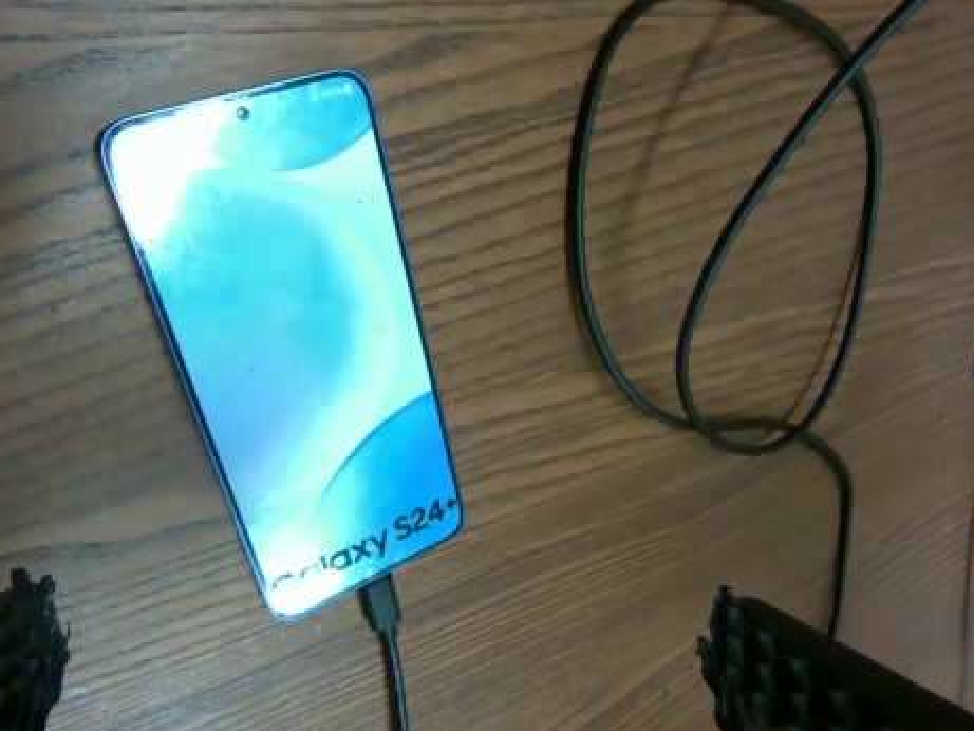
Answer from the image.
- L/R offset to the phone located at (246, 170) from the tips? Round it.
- 0.04 m left
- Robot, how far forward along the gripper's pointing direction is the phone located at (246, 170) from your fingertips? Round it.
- approximately 0.12 m
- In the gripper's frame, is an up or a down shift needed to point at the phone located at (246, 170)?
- up
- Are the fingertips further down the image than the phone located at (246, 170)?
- yes
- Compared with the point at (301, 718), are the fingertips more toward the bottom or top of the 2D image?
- top
